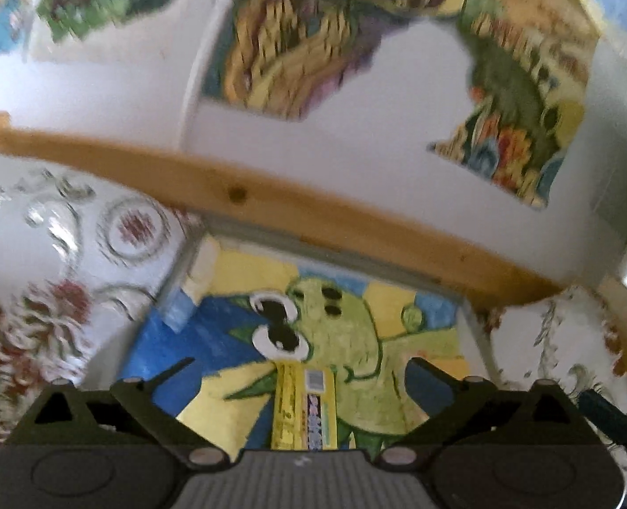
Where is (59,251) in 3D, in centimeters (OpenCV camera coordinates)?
(-19.7, -0.7, 19.9)

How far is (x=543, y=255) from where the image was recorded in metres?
0.478

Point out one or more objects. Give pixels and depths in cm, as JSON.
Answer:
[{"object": "tray", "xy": [475, 328], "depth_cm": 37.4}, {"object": "wooden rail", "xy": [345, 226], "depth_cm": 36.8}, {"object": "patterned cloth", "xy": [35, 284], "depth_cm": 17.8}]

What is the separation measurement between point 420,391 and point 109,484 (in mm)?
111

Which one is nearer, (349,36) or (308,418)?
(308,418)

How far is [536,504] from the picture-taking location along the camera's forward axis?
1.34 inches

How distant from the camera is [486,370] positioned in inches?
12.92

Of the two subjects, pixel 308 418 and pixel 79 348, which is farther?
pixel 308 418

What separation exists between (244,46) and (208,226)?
0.724 feet

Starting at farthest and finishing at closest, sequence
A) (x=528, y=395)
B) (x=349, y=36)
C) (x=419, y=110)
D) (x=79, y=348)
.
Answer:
(x=419, y=110)
(x=349, y=36)
(x=79, y=348)
(x=528, y=395)

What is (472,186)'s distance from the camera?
0.423 m

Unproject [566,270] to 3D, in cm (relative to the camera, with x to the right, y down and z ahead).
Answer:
(49.0, 1.9, 49.5)

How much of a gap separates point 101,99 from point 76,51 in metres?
0.092

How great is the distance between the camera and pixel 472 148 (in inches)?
15.69

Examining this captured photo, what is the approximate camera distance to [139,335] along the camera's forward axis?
0.215 meters

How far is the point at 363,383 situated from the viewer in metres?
0.291

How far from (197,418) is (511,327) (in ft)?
1.222

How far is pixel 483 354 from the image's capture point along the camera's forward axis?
0.345 m
